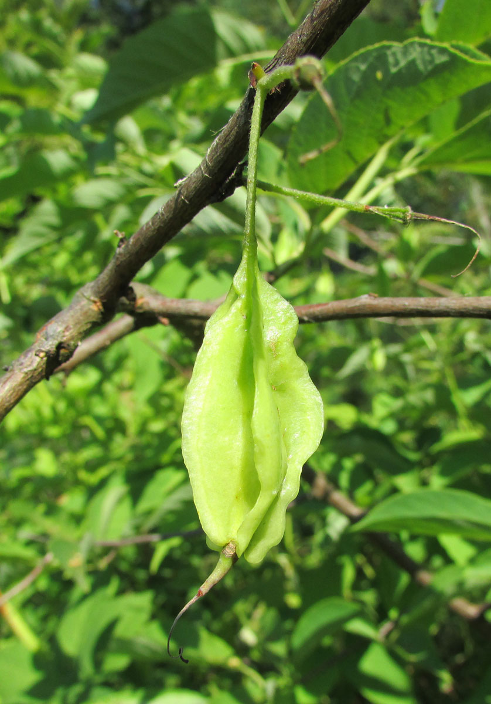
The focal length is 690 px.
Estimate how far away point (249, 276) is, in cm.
8.0
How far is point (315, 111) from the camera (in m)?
0.115
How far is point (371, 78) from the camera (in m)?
0.111
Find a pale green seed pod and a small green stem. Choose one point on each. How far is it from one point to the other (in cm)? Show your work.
Pale green seed pod: at (249, 416), depth ≈ 8.2 cm
Small green stem: at (339, 202), depth ≈ 7.2 cm
Difference in the image plane ≈ 2.5 cm
Depth difference = 8.2 − 7.2 = 1.0 cm
Total distance = √(difference in the image plane² + depth difference²) = √(2.5² + 1.0²) = 2.7 cm
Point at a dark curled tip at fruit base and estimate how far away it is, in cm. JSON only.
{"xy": [205, 588], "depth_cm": 6.9}
